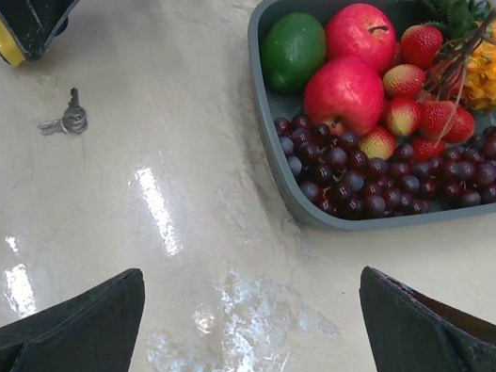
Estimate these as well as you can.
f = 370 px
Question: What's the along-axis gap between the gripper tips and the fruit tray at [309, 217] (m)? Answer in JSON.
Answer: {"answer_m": 0.132}

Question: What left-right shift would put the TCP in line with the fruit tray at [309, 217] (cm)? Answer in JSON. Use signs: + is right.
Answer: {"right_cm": 4.8}

